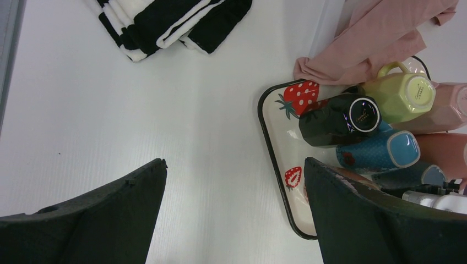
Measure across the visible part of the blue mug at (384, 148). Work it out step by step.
Actual size ~ 11.2 cm
Edge pixels: (346, 168), (413, 135)
Apparent size = sqrt((413 - 346)**2 + (168 - 135)**2) = 75 px
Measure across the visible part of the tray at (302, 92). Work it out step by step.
Actual size ~ 24.5 cm
Edge pixels: (290, 224), (304, 80)
Apparent size = sqrt((304 - 290)**2 + (224 - 80)**2) = 145 px
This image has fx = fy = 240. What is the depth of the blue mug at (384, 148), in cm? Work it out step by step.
Distance = focal length * actual size / apparent size = 240 * 11.2 / 75 = 35.8 cm
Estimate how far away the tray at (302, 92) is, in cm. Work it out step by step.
Distance = focal length * actual size / apparent size = 240 * 24.5 / 145 = 40.6 cm
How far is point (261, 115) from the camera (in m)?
0.394
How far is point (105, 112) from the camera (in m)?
0.367
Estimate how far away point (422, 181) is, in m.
0.347
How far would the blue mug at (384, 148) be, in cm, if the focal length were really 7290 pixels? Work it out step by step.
Distance = focal length * actual size / apparent size = 7290 * 11.2 / 75 = 1088.6 cm
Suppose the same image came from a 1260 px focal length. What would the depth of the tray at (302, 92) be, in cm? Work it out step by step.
Distance = focal length * actual size / apparent size = 1260 * 24.5 / 145 = 212.9 cm
